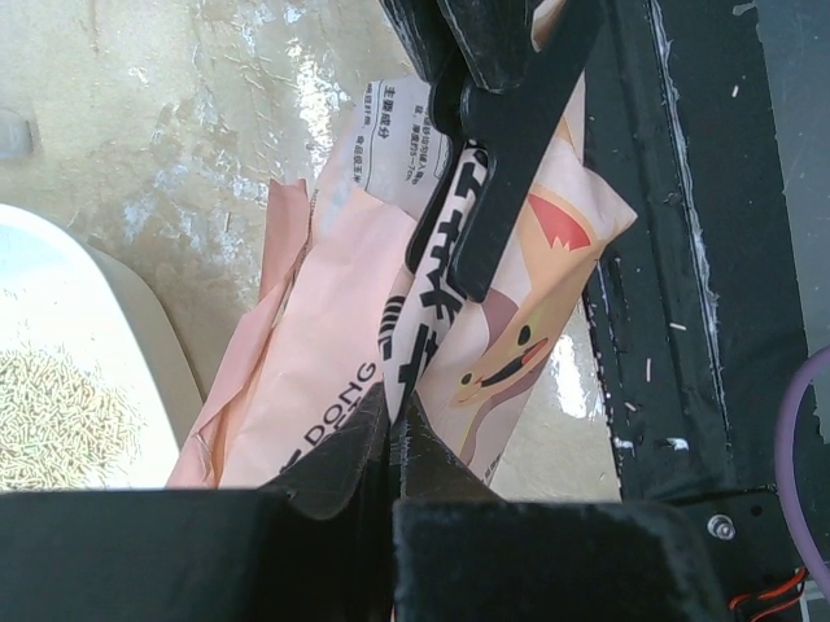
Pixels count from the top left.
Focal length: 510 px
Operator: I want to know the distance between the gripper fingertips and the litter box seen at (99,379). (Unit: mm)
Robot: 234 millimeters.
